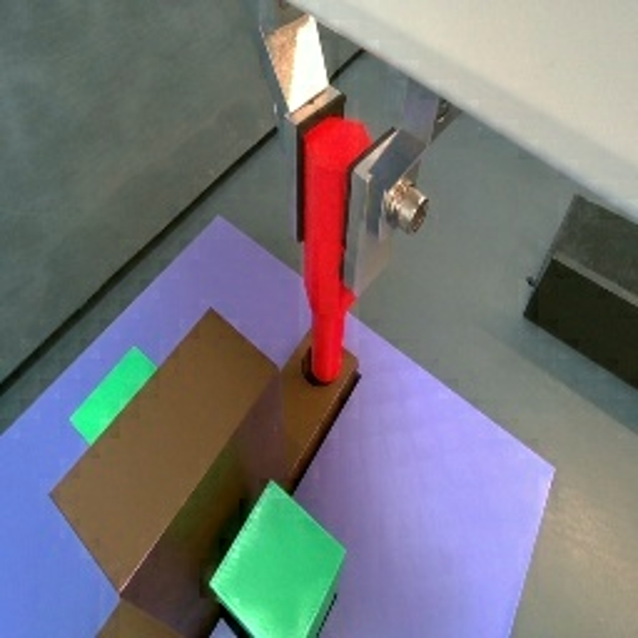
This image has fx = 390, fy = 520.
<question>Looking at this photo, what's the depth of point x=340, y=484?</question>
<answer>184 millimetres</answer>
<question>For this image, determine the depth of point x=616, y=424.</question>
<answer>259 millimetres</answer>
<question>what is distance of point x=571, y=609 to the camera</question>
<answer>208 millimetres</answer>
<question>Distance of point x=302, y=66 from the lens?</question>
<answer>127 millimetres</answer>
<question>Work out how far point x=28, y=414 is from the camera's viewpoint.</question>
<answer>199 millimetres</answer>
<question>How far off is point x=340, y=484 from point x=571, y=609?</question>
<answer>141 millimetres</answer>
